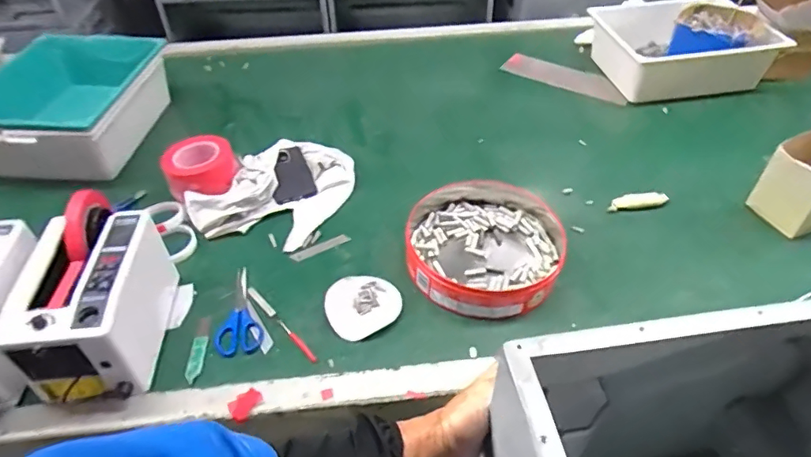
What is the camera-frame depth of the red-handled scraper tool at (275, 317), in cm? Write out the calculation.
Edges: (248, 287), (316, 362)
True size parallel to the image plane ≈ 15.9 cm
Size in the image = √((316 - 248)² + (362 - 287)²) = 101 px
Focal length ≈ 520 px
Depth = focal length × true size / size in the image = 520 × 15.9 / 101 = 81.9 cm
